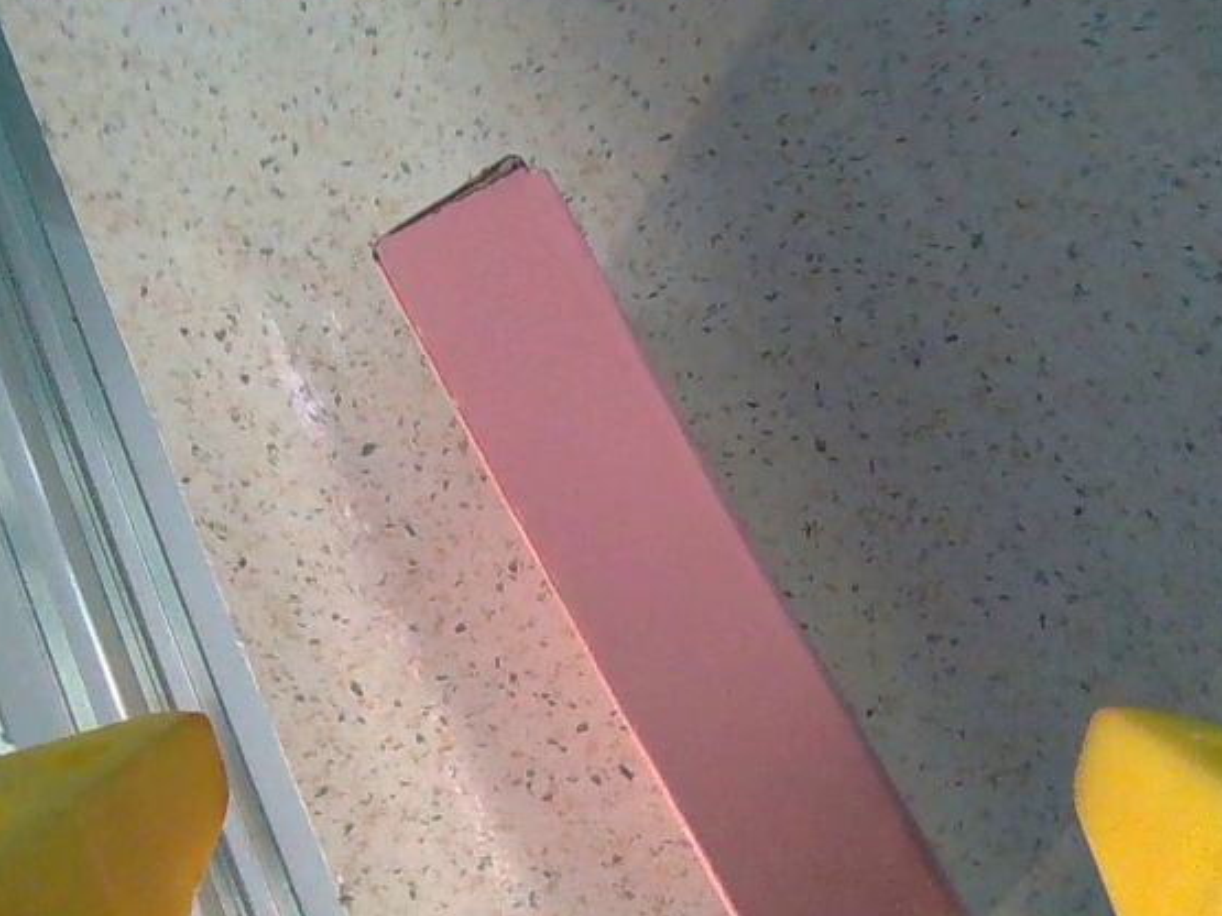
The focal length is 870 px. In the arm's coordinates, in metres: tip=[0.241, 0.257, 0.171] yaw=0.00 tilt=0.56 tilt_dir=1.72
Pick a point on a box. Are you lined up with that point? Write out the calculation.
Box: pixel (633, 600)
Going straight down, the gripper lands at: (666, 699)
Offset right in the picture ≈ -0.005 m
Offset up in the picture ≈ 0.014 m
Picture right, in the arm's axes = (cos(yaw), sin(yaw)) = (cos(0.00), sin(0.00)) = (1.000, 0.000)
Picture up, in the arm's axes = (-sin(yaw), cos(yaw)) = (0.000, 1.000)
Move = offset right * picture right + offset up * picture up = -0.005 * (1.000, 0.000) + 0.014 * (0.000, 1.000) = (-0.005, 0.014) m
Goal = tip + move = (0.241, 0.257) + (-0.005, 0.014) = (0.236, 0.271) m
Length of the move = sqrt((-0.005)^2 + 0.014^2) = 0.015 m
Lined up (within 0.02 m)? 0.015 < 0.02, so yes
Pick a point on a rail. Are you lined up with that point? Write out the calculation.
Rail: pixel (16, 448)
Going straight down, the gripper lands at: (666, 699)
Offset right in the picture ≈ -0.224 m
Offset up in the picture ≈ 0.050 m
Picture right, in the arm's axes = (cos(yaw), sin(yaw)) = (cos(0.00), sin(0.00)) = (1.000, 0.000)
Picture up, in the arm's axes = (-sin(yaw), cos(yaw)) = (0.000, 1.000)
Move = offset right * picture right + offset up * picture up = -0.224 * (1.000, 0.000) + 0.050 * (0.000, 1.000) = (-0.224, 0.050) m
Goal = tip + move = (0.241, 0.257) + (-0.224, 0.050) = (0.017, 0.307) m
Length of the move = sqrt((-0.224)^2 + 0.050^2) = 0.230 m
Lined up (within 0.02 m)? 0.230 >= 0.02, so no
